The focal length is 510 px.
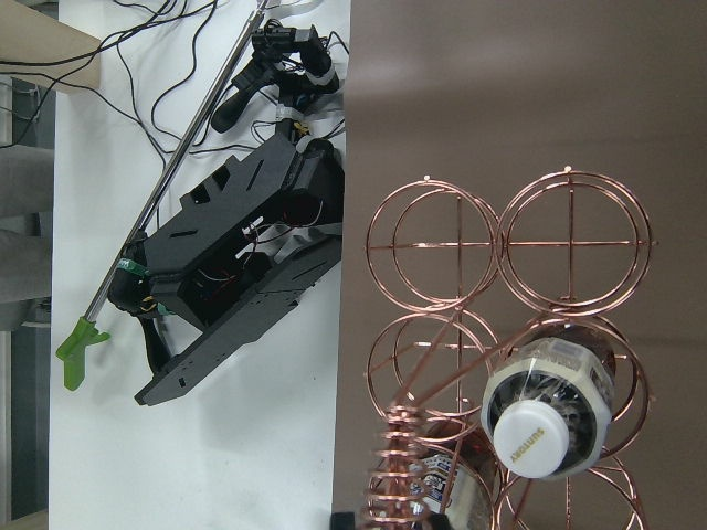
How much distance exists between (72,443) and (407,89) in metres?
0.90

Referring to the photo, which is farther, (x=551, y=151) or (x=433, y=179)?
(x=433, y=179)

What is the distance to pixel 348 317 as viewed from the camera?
622 millimetres

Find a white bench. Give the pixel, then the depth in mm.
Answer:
[200,443], 851 mm

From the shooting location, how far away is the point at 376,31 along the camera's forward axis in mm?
609

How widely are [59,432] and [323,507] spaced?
58.5 cm

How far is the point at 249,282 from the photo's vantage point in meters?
0.74

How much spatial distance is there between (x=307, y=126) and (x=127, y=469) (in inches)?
26.84

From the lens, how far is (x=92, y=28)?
3.168 ft

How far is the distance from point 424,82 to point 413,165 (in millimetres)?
94

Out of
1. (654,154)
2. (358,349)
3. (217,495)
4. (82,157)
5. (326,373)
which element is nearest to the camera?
(654,154)

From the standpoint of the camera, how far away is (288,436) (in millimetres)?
778

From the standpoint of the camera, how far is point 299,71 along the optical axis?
0.72 metres

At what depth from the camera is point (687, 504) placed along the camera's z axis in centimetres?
47.4

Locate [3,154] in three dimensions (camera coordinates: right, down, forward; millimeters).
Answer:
(-929, -303, 1357)

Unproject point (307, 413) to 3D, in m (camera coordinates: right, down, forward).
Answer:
(-0.069, 0.216, 0.764)

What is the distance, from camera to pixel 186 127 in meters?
0.87

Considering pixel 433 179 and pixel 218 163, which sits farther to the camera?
pixel 218 163
